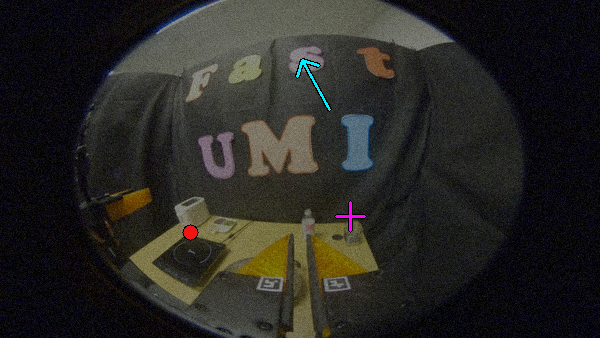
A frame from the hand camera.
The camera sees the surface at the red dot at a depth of 69.6 centimeters.
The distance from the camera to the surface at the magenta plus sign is 69.7 centimeters.
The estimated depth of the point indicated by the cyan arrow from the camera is 63.1 centimeters.
